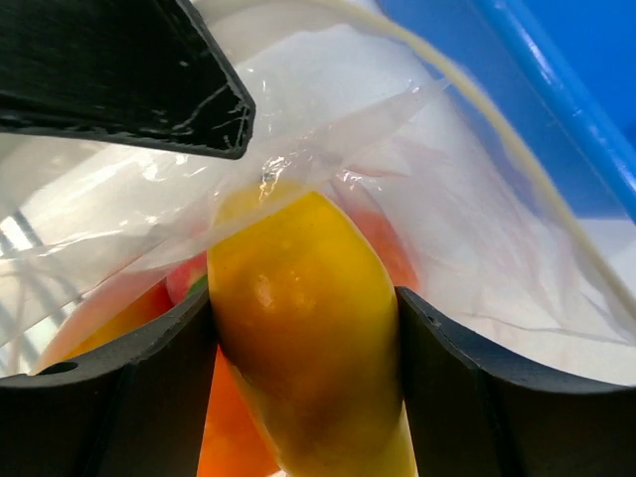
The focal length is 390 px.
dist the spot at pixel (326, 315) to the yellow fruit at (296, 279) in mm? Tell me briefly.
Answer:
Looks like 13 millimeters.
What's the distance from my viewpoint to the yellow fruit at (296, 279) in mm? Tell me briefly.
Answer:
Depth: 109 millimeters.
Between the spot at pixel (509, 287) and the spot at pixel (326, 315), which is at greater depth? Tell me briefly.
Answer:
The farther one is the spot at pixel (509, 287).
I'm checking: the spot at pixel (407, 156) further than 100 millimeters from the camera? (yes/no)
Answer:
Yes
